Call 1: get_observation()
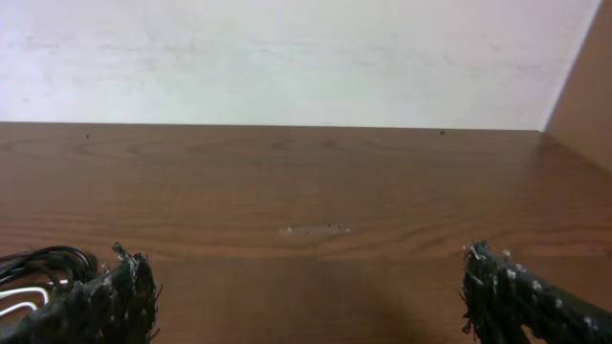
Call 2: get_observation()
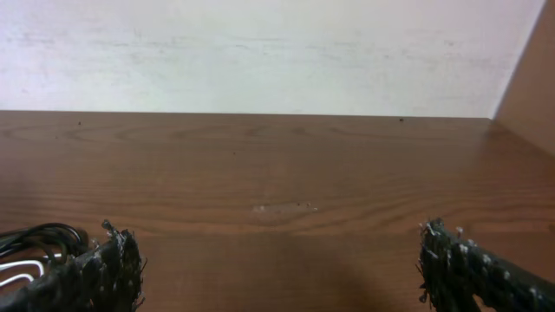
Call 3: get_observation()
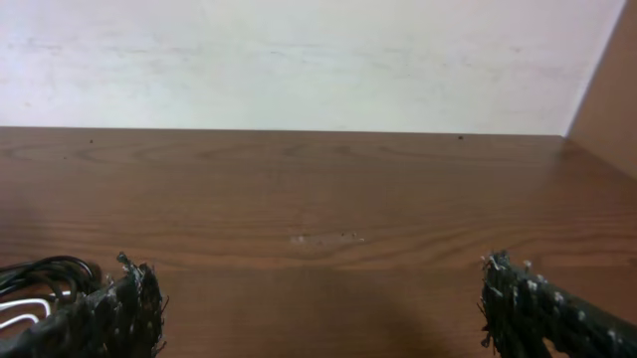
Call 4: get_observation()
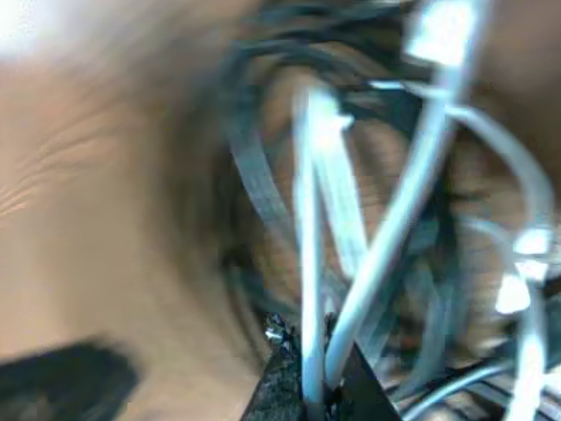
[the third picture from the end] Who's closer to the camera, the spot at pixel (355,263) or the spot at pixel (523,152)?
The spot at pixel (355,263), by the look of it.
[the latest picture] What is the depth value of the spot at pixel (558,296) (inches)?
Roughly 4.5 in.
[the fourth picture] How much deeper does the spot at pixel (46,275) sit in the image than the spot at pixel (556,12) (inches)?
The gap is 13.9 in.
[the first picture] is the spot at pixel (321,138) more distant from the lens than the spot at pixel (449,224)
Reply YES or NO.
YES
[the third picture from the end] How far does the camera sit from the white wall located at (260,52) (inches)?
Estimated at 21.6 in.
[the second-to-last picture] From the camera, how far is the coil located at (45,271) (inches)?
Depth: 11.7 in.
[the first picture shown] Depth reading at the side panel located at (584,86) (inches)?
Maybe 22.3 in.
